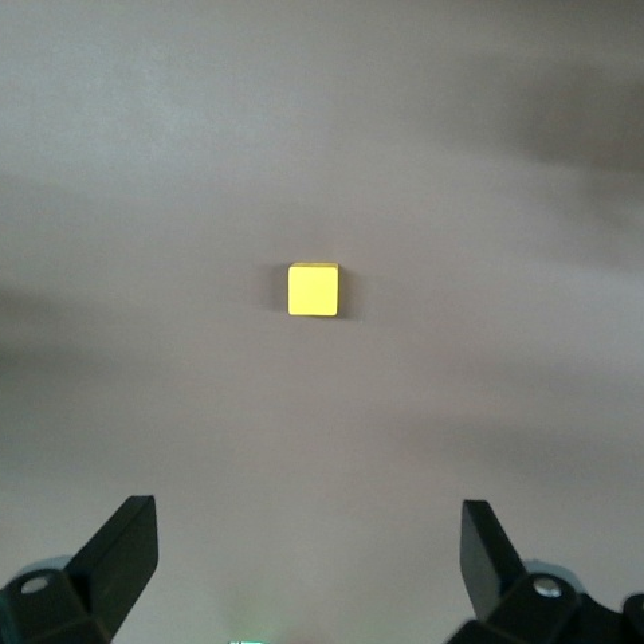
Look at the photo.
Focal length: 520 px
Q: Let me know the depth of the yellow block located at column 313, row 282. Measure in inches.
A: 20.8 inches.
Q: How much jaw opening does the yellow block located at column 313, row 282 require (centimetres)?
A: 4.9 centimetres.
